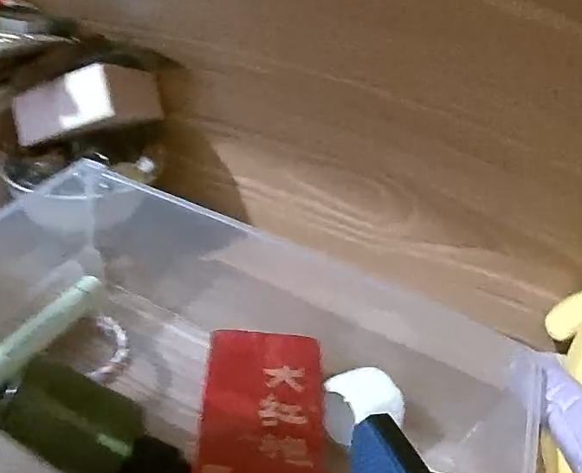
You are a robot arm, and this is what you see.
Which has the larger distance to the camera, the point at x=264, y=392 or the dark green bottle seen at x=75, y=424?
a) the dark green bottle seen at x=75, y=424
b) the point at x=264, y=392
b)

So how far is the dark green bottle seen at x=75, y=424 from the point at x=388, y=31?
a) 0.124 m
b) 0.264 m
b)

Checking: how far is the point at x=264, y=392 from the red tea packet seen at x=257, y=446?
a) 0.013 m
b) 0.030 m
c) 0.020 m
b)

